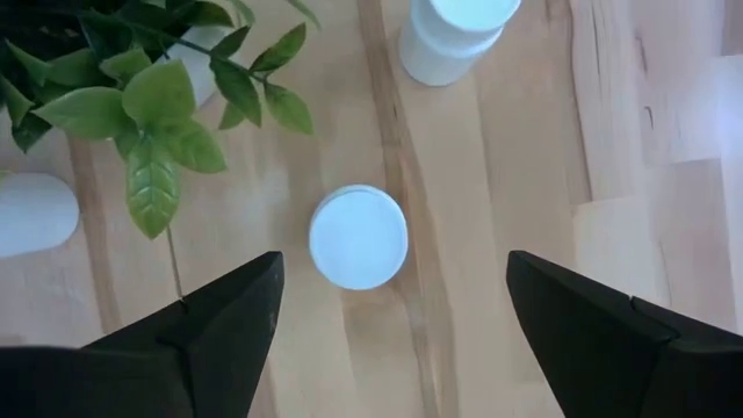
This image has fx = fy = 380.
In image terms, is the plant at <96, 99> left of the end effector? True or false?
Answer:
true
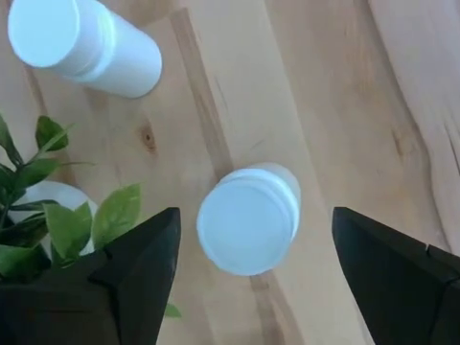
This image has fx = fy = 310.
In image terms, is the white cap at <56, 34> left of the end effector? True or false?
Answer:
true
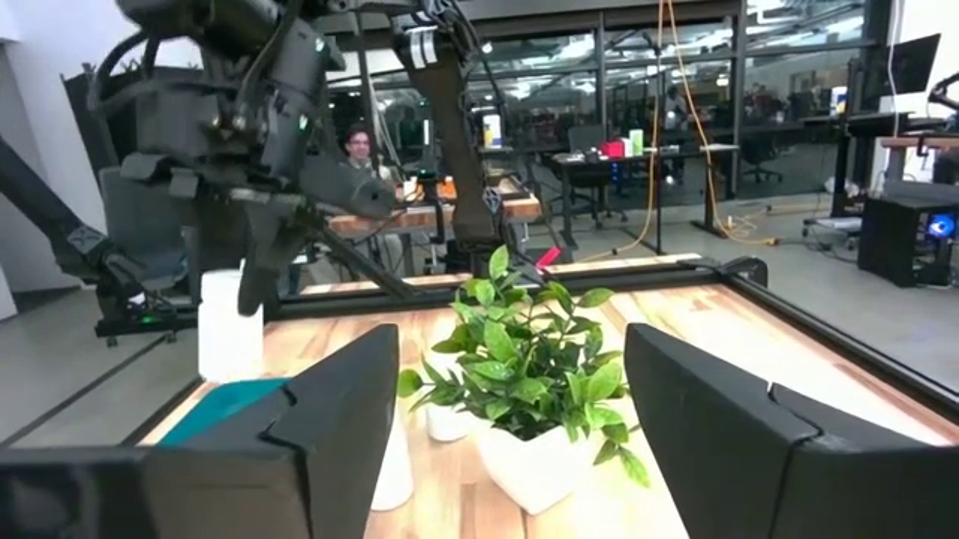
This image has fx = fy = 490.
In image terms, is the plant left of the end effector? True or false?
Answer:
false
